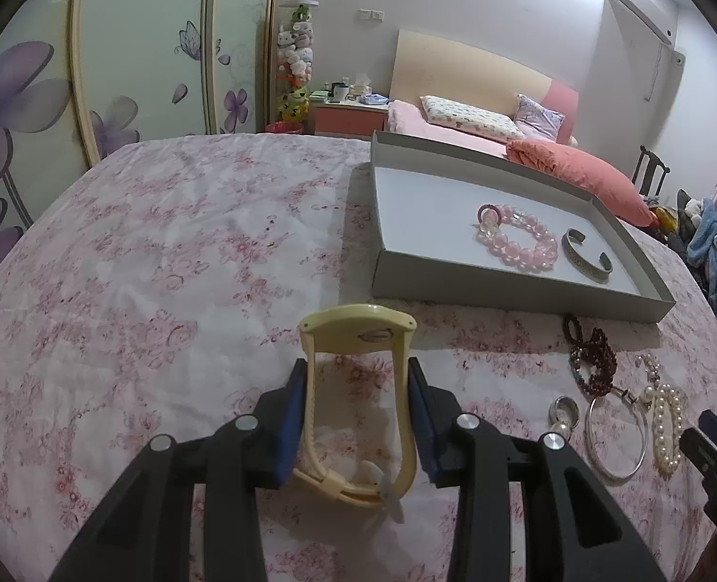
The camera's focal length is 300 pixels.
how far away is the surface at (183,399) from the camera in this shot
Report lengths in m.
about 0.115 meters
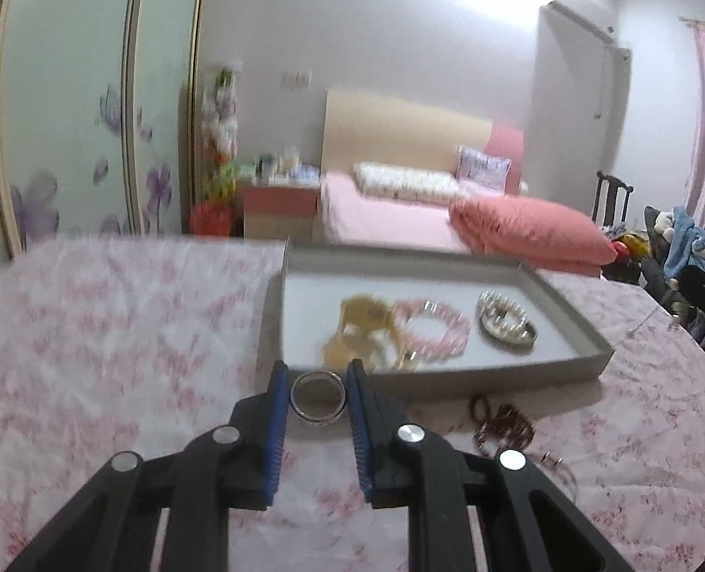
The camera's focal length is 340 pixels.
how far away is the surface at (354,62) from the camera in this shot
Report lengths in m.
about 1.846 meters
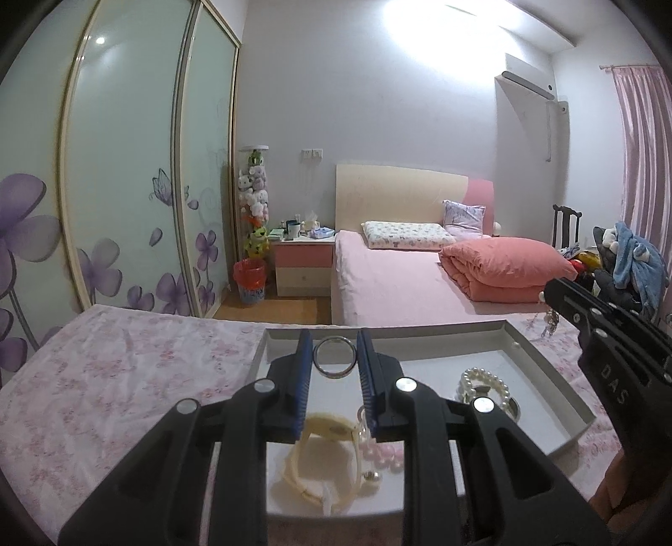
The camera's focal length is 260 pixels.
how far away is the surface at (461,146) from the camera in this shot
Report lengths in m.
about 1.933 meters
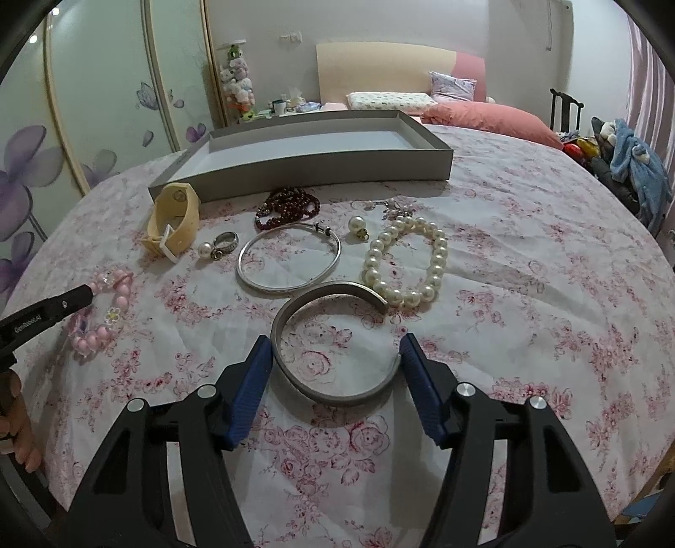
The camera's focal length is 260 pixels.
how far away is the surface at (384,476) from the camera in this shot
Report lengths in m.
about 0.082 meters
